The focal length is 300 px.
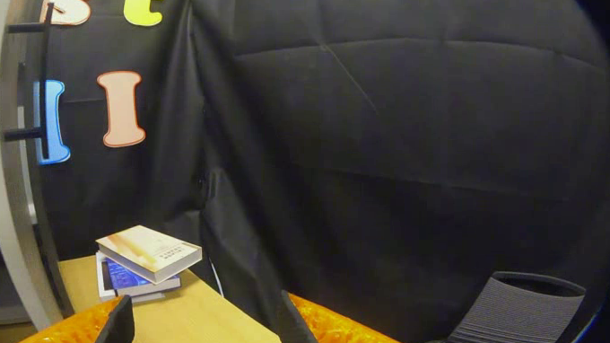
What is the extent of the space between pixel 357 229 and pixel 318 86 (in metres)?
0.434

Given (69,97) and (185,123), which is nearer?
(69,97)

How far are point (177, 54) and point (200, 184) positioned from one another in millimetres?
601

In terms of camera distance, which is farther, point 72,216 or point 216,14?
point 216,14

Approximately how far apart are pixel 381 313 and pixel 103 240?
82.6cm

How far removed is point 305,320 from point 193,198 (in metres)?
1.018

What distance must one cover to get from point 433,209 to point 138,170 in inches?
36.60

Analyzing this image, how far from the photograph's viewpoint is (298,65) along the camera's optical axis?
2.490 feet

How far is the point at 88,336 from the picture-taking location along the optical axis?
0.070 meters

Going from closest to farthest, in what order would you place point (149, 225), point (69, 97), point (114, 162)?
point (69, 97) < point (114, 162) < point (149, 225)

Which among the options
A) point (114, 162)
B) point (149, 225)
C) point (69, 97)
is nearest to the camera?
point (69, 97)

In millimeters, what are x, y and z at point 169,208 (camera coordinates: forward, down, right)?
(986, 162, -504)

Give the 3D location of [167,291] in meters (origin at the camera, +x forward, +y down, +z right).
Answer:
(0.570, 0.331, -0.308)

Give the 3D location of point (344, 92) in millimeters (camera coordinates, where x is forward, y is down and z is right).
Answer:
(716, -224, 111)

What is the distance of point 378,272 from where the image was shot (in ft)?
2.394

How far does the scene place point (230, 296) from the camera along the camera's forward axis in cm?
101.3

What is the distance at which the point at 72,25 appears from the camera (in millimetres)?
593

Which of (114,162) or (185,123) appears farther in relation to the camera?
(185,123)

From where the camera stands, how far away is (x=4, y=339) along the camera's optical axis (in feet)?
0.702

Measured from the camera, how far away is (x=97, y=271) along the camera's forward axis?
0.546 metres

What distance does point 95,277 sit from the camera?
568 millimetres

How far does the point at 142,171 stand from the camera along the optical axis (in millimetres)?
887

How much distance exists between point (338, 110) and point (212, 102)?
1.650 feet
